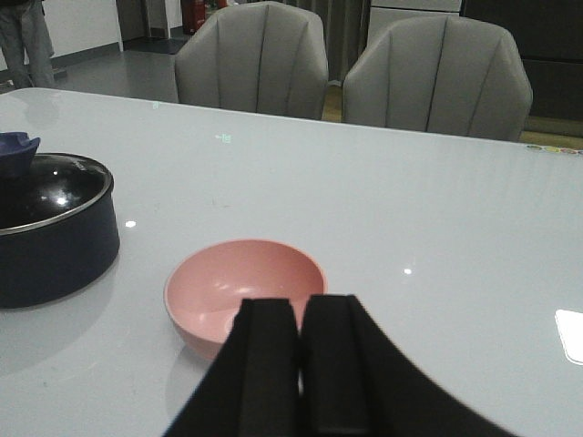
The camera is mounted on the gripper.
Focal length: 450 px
How far is the point at <248, 280> from me, looking through this camera?
43.9 cm
How far is the point at <567, 256> from me, looking through this camera?
53.9 cm
How far is the point at <496, 371> from me, looking through this camera?
38.3 cm
